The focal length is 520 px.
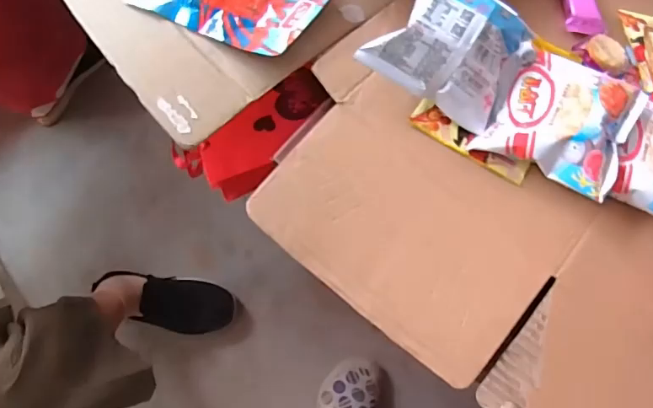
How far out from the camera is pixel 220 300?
0.82m

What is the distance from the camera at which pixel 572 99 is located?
0.37 meters

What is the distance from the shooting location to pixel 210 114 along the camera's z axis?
0.42 metres

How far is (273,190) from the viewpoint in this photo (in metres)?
0.41

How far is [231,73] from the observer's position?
1.422ft

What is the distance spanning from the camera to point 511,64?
0.41 meters

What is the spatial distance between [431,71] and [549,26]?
6.52 inches

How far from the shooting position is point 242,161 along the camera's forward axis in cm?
61.5

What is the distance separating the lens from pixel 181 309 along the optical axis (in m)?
0.80

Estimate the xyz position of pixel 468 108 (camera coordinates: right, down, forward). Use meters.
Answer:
(0.109, -0.077, 0.394)

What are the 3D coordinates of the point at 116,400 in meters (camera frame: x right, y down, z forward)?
(-0.235, 0.196, 0.494)

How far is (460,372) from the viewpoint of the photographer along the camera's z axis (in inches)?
14.23

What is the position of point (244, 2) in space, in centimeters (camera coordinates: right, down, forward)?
(-8.1, -17.9, 44.0)
